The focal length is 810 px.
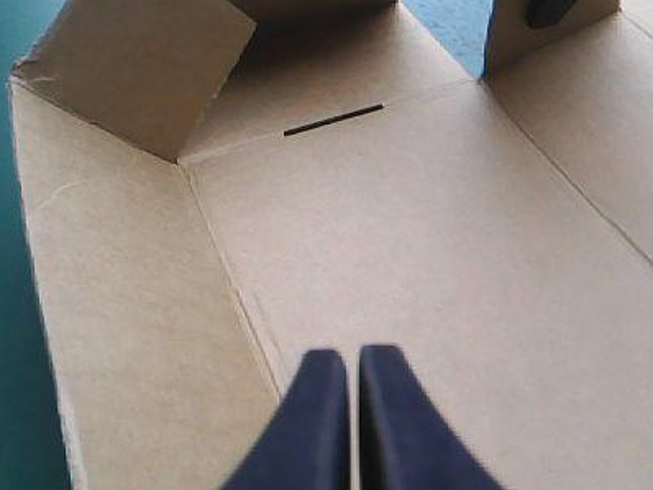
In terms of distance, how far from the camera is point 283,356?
0.34 meters

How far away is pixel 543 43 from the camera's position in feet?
1.61

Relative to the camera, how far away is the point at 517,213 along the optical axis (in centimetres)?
39.6

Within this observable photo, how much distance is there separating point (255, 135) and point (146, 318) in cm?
16.8

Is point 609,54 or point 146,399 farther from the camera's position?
point 609,54

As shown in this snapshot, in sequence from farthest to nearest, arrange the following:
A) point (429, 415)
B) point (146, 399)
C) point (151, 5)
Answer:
point (151, 5) → point (146, 399) → point (429, 415)

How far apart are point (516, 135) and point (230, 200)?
15.9 centimetres

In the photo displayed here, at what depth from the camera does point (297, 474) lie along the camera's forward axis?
3.31 inches

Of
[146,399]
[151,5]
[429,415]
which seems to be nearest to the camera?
[429,415]

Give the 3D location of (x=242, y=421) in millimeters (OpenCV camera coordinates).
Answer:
(-31, 65, 303)

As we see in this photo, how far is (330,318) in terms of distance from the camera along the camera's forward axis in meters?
0.36

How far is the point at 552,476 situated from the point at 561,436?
0.02m

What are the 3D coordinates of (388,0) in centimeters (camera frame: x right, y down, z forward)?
(4.1, -16.2, 52.9)

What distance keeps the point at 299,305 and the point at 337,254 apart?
35mm

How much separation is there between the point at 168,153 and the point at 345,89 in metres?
0.12

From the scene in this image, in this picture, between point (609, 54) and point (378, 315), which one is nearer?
point (378, 315)

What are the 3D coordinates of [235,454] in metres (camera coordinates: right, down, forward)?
(-0.031, 0.072, 0.285)

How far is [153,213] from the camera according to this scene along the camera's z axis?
0.38m

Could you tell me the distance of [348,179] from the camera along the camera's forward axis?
419 mm

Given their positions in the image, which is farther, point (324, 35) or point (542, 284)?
point (324, 35)

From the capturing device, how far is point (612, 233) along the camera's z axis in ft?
1.26

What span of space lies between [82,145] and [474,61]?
9.58 inches

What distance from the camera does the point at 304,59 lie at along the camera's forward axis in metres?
0.50
